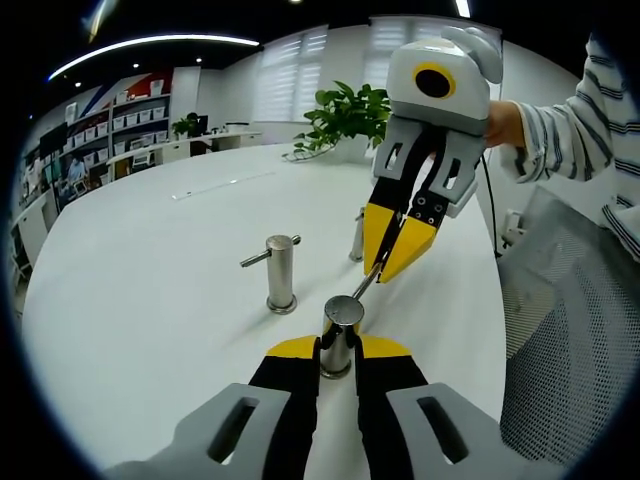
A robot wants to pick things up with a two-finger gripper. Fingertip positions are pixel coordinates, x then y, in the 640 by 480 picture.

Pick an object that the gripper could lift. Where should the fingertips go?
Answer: [[231, 289], [302, 269]]

